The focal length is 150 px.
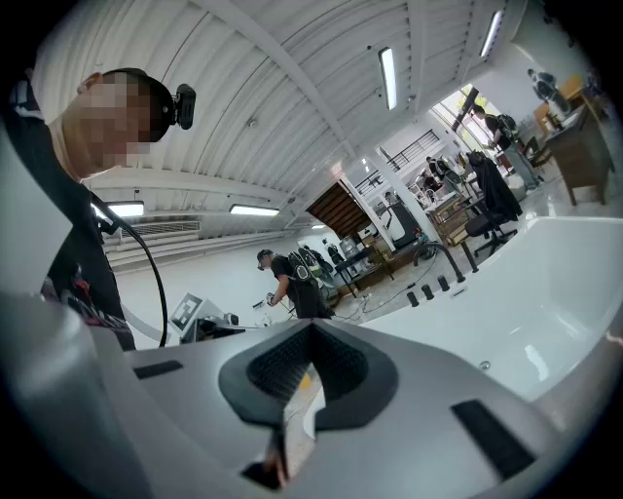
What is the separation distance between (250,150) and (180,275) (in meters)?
2.443

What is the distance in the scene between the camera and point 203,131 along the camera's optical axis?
3.593 ft

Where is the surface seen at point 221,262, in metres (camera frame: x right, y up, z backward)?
(-1.928, -0.293, -2.910)

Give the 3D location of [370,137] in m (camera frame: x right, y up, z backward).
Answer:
(1.322, 2.458, -2.679)

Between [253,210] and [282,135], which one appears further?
[253,210]

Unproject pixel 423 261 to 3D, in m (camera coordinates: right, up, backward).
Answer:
(2.109, -0.234, -2.349)

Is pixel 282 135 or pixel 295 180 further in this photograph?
pixel 295 180

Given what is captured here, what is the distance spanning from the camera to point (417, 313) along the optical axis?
0.654 meters

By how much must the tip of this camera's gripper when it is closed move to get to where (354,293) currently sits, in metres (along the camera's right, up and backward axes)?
(0.960, -0.911, -2.928)

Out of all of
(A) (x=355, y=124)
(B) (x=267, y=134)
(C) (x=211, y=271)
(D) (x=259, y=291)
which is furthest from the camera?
(D) (x=259, y=291)

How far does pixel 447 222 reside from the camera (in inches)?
80.14

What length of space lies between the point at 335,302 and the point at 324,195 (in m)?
2.877

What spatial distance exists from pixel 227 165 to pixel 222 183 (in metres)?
0.268

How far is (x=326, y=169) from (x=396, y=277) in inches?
108.66

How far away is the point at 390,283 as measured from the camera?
8.315ft

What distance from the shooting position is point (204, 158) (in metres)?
1.378

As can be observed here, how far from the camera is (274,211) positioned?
9.481 ft

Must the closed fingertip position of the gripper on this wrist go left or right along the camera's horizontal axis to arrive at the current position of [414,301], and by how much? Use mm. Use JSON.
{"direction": "right", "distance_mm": 588}

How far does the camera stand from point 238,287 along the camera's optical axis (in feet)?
9.523

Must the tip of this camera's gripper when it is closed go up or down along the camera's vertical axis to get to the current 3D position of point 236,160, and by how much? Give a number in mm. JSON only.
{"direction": "up", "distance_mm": 1256}

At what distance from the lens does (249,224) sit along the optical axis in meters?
3.392

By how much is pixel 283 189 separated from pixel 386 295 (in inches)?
112.17

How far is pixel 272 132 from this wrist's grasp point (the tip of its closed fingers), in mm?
2265

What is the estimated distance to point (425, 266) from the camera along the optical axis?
7.007ft

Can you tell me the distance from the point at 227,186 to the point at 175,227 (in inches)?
40.14

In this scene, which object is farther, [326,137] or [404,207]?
[404,207]

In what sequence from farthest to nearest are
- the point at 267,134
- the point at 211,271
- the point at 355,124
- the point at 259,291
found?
1. the point at 259,291
2. the point at 211,271
3. the point at 355,124
4. the point at 267,134
